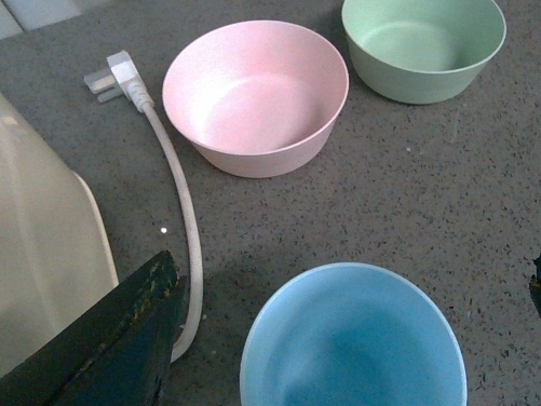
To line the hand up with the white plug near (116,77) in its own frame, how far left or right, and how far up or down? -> left 14.9cm, then down 3.1cm
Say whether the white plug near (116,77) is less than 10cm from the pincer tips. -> no
